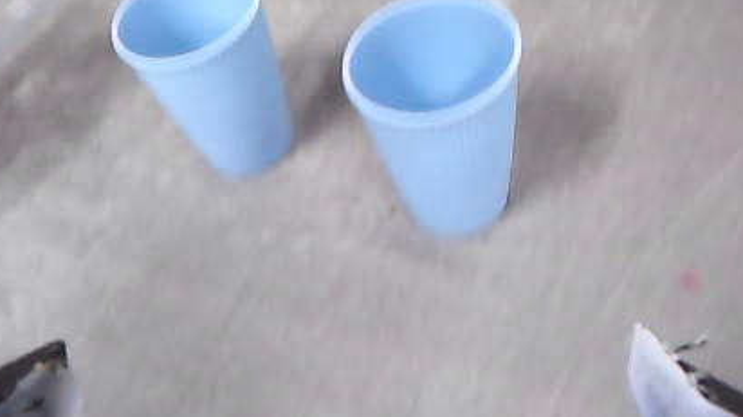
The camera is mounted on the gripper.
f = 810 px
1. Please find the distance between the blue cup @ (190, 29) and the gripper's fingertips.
37.0cm
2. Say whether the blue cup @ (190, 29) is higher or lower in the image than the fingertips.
higher
